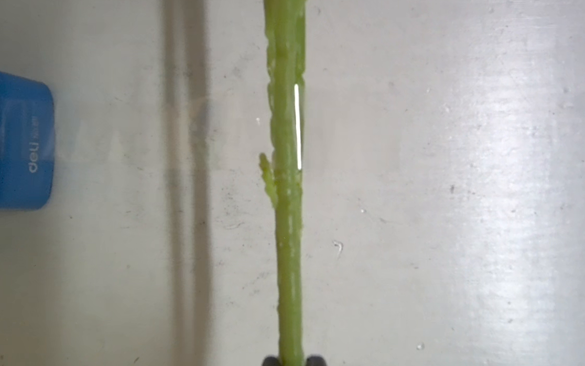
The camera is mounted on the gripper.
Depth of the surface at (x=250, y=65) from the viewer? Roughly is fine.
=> 152 millimeters
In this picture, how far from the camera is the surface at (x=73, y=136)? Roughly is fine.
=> 155 millimeters
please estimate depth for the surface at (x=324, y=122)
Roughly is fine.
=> 151 millimeters
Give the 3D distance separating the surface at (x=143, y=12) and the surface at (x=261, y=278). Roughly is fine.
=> 120 millimeters
